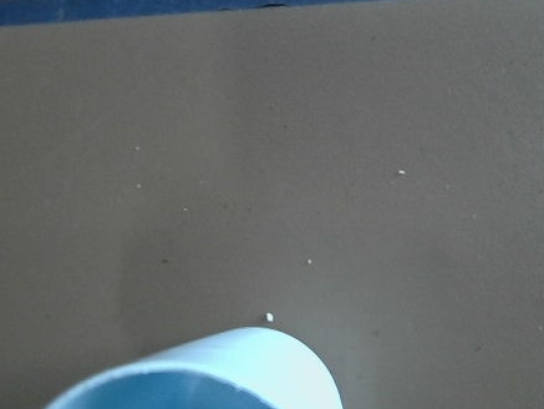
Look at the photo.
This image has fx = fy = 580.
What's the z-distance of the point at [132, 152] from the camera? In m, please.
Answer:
The depth is 0.204 m.
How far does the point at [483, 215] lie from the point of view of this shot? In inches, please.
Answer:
The camera is 7.2 in from the point at [483, 215].
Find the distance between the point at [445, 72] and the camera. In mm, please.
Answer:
The camera is 185 mm from the point at [445, 72].
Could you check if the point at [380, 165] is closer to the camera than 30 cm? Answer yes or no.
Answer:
Yes.
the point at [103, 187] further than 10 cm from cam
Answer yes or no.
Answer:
Yes.
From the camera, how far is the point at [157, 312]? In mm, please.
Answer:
That's 203 mm.
